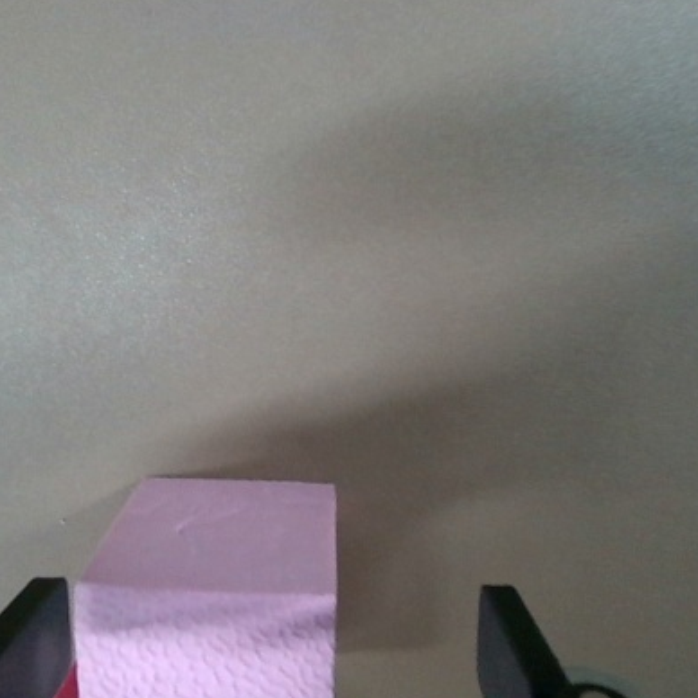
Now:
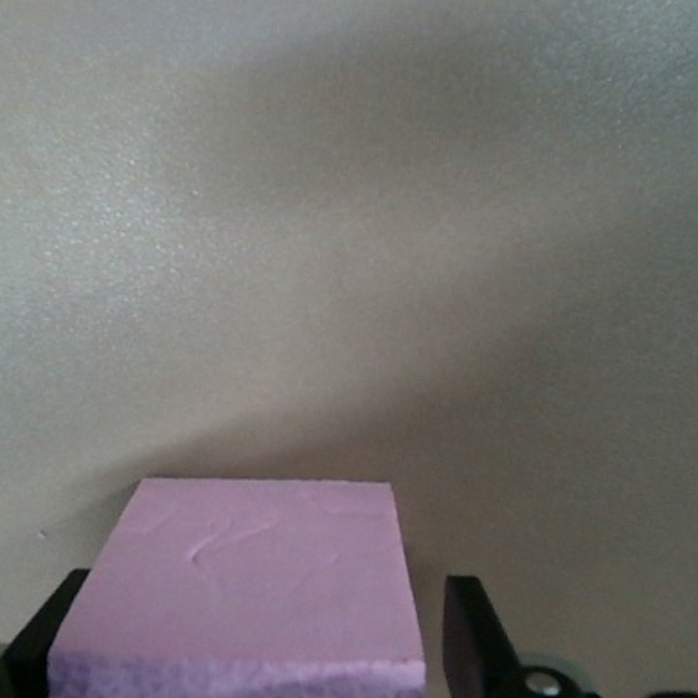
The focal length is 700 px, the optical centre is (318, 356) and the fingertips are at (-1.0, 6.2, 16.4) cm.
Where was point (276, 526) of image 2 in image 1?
[242, 511]
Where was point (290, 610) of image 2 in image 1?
[246, 563]
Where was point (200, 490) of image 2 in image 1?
[188, 486]
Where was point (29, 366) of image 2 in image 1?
[59, 388]
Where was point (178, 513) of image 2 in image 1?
[170, 502]
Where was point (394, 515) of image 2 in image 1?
[334, 505]
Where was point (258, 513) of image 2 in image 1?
[230, 502]
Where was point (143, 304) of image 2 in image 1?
[147, 343]
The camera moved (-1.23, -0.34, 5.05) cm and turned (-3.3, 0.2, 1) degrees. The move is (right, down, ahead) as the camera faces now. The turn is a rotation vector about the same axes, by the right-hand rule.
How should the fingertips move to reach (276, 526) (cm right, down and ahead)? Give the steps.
In image 1: (242, 511)
Lens distortion: small
Corrected for the turn = (242, 511) rotated by (3.3, -0.2, -1) degrees = (243, 471)
Shift in y = 471 - 526 = -55 px
Pixels from centre = 471 - 356 = 115 px
Depth = (focal length * move down - pixels from centre * move ahead) / shift = (700 * (-0.34) - 115 * 5.05) / (-55) = (-238 - 580.75) / (-55) = -818.75 / (-55) = 14.9 cm
Right of the camera = (x - centre x) * depth / focal length = (276 - 318) * 14.9 / 700 = -0.9 cm
Down from the camera = (y - centre y) * depth / focal length = (526 - 356) * 14.9 / 700 = 3.6 cm
From the fingertips = (right, down, depth) - fingertips = (-0.9, 3.6, 14.9) - (-1.0, 6.2, 16.4) = (0.1, -2.6, -1.5) cm
Between the fingers? no
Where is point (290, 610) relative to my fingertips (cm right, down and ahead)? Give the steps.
In image 1: (246, 563)
Lens distortion: small
Corrected for the turn = (246, 563) rotated by (3.3, -0.2, -1) degrees = (248, 521)
Shift in y = 521 - 610 = -89 px
Pixels from centre = 521 - 356 = 165 px
Depth = (focal length * move down - pixels from centre * move ahead) / shift = (700 * (-0.34) - 165 * 5.05) / (-89) = (-238 - 833.25) / (-89) = -1071.25 / (-89) = 12.0 cm
Right of the camera = (x - centre x) * depth / focal length = (290 - 318) * 12.0 / 700 = -0.5 cm
Down from the camera = (y - centre y) * depth / focal length = (610 - 356) * 12.0 / 700 = 4.4 cm
From the fingertips = (right, down, depth) - fingertips = (-0.5, 4.4, 12.0) - (-1.0, 6.2, 16.4) = (0.5, -1.8, -4.4) cm
Between the fingers? no
